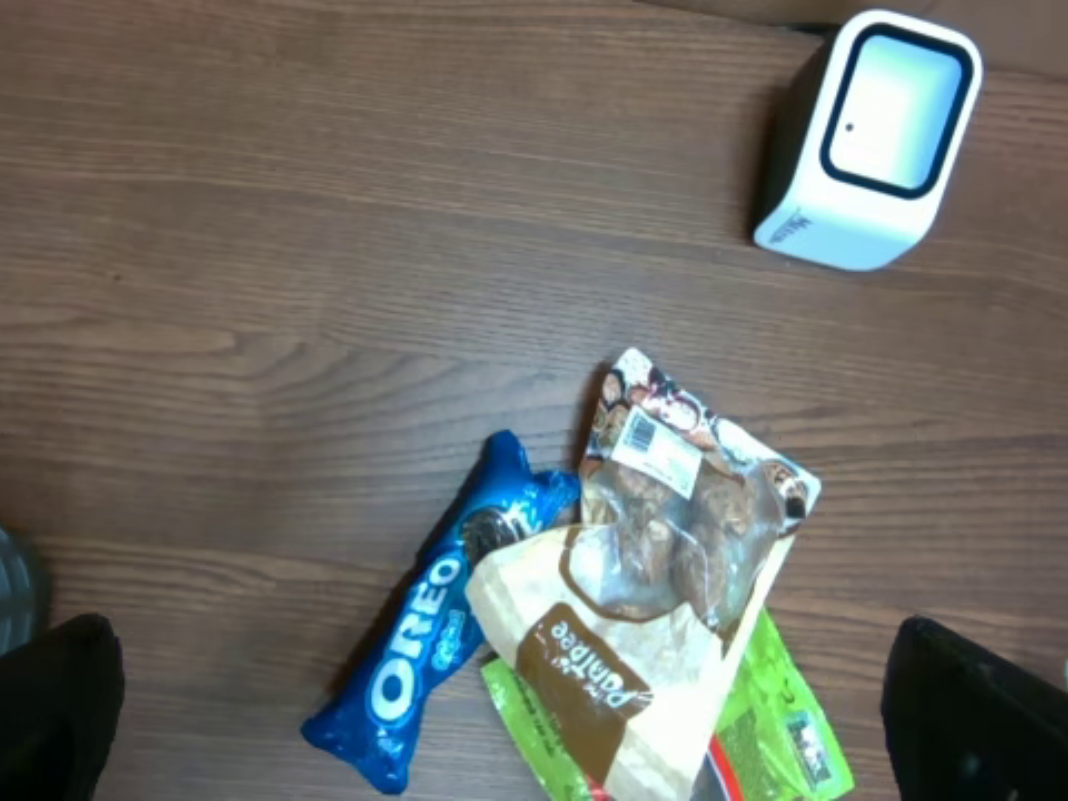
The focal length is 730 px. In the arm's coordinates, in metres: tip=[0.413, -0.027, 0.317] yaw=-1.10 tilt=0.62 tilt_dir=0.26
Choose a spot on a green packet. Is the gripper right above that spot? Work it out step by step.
Green packet: pixel (773, 757)
Going straight down, the gripper lands at: (403, 542)
Gap right in the picture ≈ 0.208 m
Gap up in the picture ≈ -0.117 m
Picture right, in the arm's axes = (cos(yaw), sin(yaw)) = (cos(-1.10), sin(-1.10)) = (0.454, -0.891)
Picture up, in the arm's axes = (-sin(yaw), cos(yaw)) = (0.891, 0.454)
Move = gap right * picture right + gap up * picture up = 0.208 * (0.454, -0.891) + (-0.117) * (0.891, 0.454) = (-0.010, -0.238) m
Goal = tip + move = (0.413, -0.027) + (-0.010, -0.238) = (0.403, -0.265) m
Length of the move = sqrt((-0.010)^2 + (-0.238)^2) = 0.238 m
Lined up (within 0.02 m)? 0.238 >= 0.02, so no
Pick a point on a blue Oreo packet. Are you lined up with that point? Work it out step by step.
Blue Oreo packet: pixel (363, 726)
Going straight down, the gripper lands at: (403, 542)
Gap right in the picture ≈ -0.019 m
Gap up in the picture ≈ -0.089 m
Picture right, in the arm's axes = (cos(yaw), sin(yaw)) = (cos(-1.10), sin(-1.10)) = (0.454, -0.891)
Picture up, in the arm's axes = (-sin(yaw), cos(yaw)) = (0.891, 0.454)
Move = gap right * picture right + gap up * picture up = -0.019 * (0.454, -0.891) + (-0.089) * (0.891, 0.454) = (-0.088, -0.023) m
Goal = tip + move = (0.413, -0.027) + (-0.088, -0.023) = (0.325, -0.050) m
Length of the move = sqrt((-0.088)^2 + (-0.023)^2) = 0.091 m
Lined up (within 0.02 m)? 0.091 >= 0.02, so no
